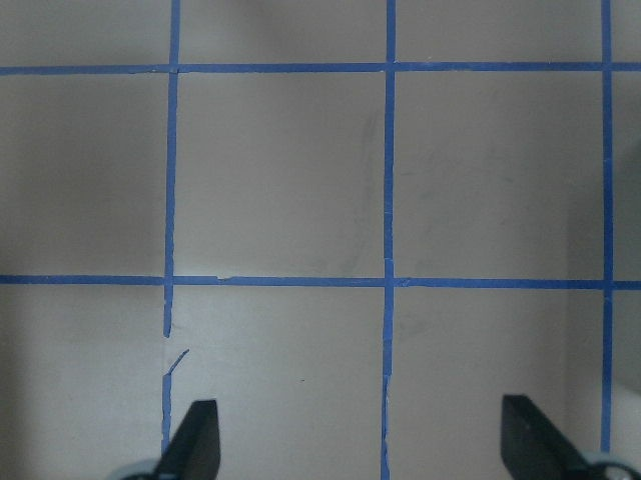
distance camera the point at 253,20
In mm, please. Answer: about 523 millimeters
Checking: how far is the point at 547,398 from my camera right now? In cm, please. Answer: about 50.6 centimeters
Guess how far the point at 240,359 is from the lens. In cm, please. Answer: about 52.0 centimeters
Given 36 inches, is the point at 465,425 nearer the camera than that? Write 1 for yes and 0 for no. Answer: 1
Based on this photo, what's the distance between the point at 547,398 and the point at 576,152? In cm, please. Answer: about 27.3 centimeters
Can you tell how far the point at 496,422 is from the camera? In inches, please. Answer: about 20.0 inches
